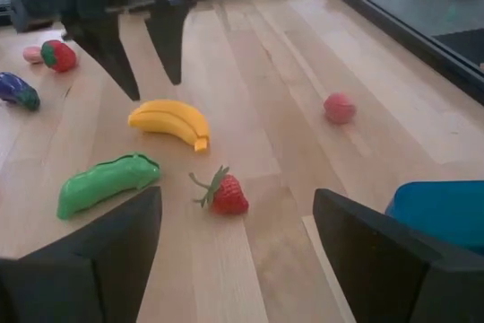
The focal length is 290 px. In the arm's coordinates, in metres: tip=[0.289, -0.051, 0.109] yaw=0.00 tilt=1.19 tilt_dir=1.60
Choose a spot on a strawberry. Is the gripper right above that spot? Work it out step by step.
Strawberry: at (229, 195)
Going straight down, the gripper lands at: (239, 320)
Error right in the image ≈ -0.003 m
Error up in the image ≈ 0.086 m
Image right, in the arm's axes = (cos(yaw), sin(yaw)) = (cos(0.00), sin(0.00)) = (1.000, 0.000)
Image up, in the arm's axes = (-sin(yaw), cos(yaw)) = (0.000, 1.000)
Move = error right · image right + error up · image up = -0.003 · (1.000, 0.000) + 0.086 · (0.000, 1.000) = (-0.003, 0.086) m
Goal = tip + move = (0.289, -0.051) + (-0.003, 0.086) = (0.286, 0.035) m
Length of the move = √((-0.003)² + 0.086²) = 0.086 m
Lined up (within 0.02 m)? 0.086 ≥ 0.02, so no
